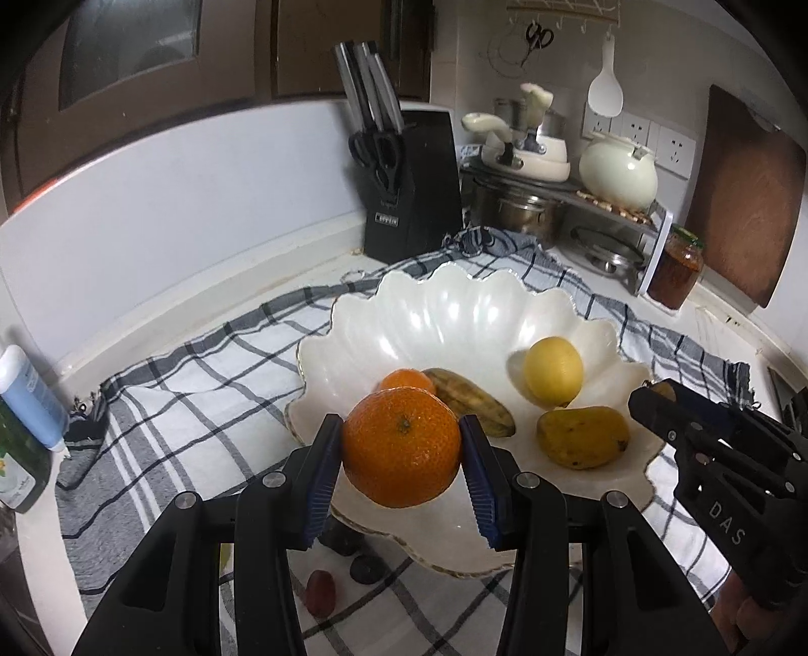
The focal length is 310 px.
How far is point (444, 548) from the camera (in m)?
0.142
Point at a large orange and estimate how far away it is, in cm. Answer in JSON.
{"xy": [402, 445], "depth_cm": 9.6}
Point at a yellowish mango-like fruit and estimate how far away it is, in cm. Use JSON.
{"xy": [583, 438], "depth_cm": 19.0}
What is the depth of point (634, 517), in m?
0.053
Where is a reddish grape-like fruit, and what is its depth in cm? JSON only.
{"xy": [320, 593], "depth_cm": 13.6}
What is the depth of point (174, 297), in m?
0.305
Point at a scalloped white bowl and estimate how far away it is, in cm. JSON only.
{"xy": [454, 312], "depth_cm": 31.3}
